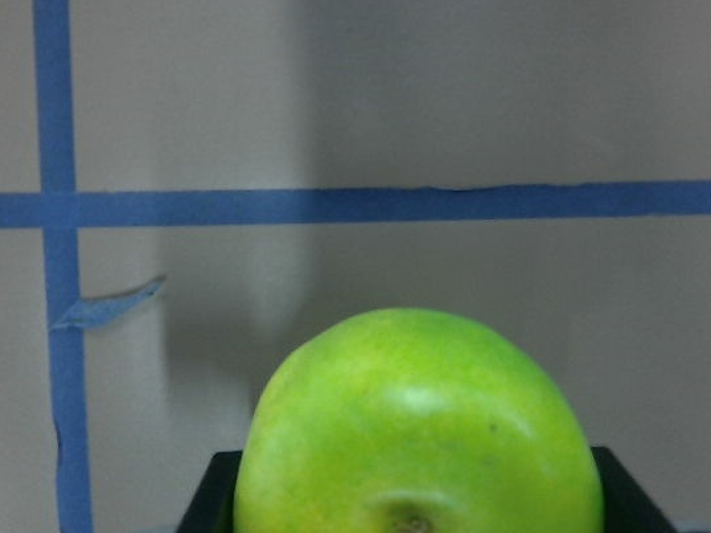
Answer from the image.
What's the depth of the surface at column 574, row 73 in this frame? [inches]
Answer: 6.9
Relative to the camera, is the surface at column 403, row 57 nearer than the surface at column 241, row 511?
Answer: nope
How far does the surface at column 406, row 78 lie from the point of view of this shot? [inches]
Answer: 7.0
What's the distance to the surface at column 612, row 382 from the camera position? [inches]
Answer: 7.3
